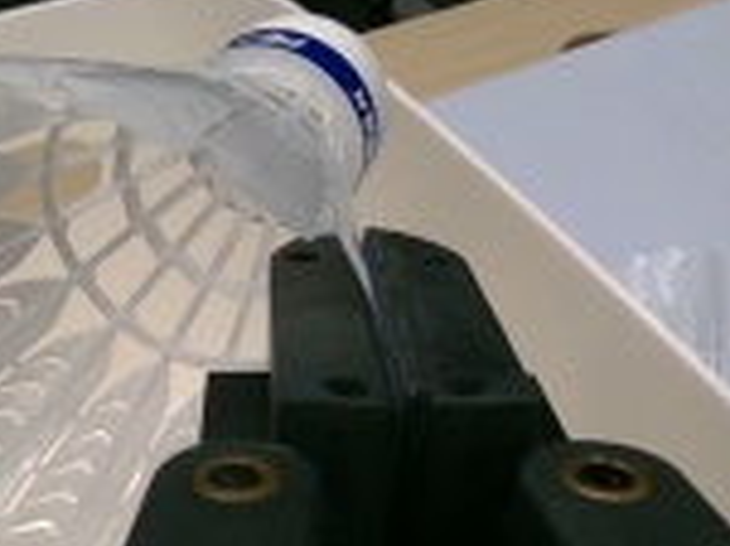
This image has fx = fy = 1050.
* **spatial distance the spot at (481, 128) to the spot at (219, 21) (cm):** 22.6
* **spatial distance the spot at (437, 350) to the spot at (447, 55) (cm):** 48.2
* **spatial distance the spot at (205, 471) to the spot at (524, 113) (cm):** 42.6
* **viewer distance to the spot at (205, 471) (cm):** 7.4
* **the spot at (403, 451) range from camera (cm):** 8.4
